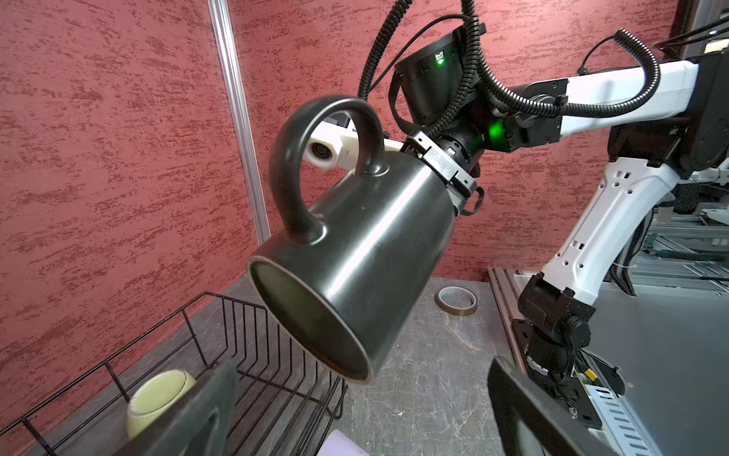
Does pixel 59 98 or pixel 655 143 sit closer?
pixel 655 143

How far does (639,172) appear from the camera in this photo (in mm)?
336

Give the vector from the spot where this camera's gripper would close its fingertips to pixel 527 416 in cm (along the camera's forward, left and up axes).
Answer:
(-2.1, -4.8, -0.2)

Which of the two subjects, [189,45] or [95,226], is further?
[189,45]

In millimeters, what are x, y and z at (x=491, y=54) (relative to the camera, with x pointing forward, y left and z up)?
(578, -293, 363)

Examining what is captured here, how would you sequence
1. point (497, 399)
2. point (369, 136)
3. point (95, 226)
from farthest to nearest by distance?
point (95, 226) → point (369, 136) → point (497, 399)

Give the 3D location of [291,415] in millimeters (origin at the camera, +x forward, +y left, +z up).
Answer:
(396, 110, -275)

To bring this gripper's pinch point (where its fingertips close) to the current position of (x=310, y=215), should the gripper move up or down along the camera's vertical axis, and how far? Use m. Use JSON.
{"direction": "up", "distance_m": 0.055}

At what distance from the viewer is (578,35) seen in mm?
529

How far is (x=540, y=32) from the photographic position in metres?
0.544

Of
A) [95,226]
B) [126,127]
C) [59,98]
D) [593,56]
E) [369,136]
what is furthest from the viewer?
[593,56]

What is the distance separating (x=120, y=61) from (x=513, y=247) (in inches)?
38.06

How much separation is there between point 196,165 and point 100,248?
264 mm

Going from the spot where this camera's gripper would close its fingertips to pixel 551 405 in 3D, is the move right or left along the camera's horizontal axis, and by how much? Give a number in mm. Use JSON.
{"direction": "right", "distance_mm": 52}

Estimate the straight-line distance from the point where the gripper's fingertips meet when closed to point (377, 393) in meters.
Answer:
0.387

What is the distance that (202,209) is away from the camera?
2.199 feet

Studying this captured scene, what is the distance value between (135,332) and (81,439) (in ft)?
0.590

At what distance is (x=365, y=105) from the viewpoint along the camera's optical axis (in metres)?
0.118

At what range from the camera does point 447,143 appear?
0.242 meters

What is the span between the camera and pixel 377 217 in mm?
128

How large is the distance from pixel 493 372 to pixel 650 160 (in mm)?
422

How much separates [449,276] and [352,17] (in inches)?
27.78

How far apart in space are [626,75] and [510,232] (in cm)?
47.0

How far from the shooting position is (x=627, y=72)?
0.908 feet

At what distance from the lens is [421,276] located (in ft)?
0.447

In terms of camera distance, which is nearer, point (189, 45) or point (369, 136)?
point (369, 136)

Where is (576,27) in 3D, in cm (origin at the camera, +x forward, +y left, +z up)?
(52.6, -44.3, 38.3)
